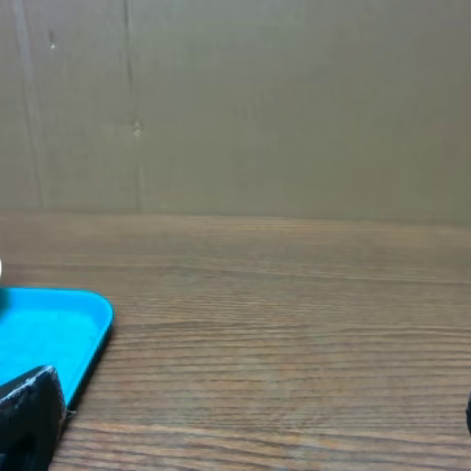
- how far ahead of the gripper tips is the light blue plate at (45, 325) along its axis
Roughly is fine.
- About 0.25 m.
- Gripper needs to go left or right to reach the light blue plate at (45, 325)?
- Left.
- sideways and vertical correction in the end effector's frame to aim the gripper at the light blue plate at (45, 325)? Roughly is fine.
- Left by 0.20 m, then down by 0.17 m.
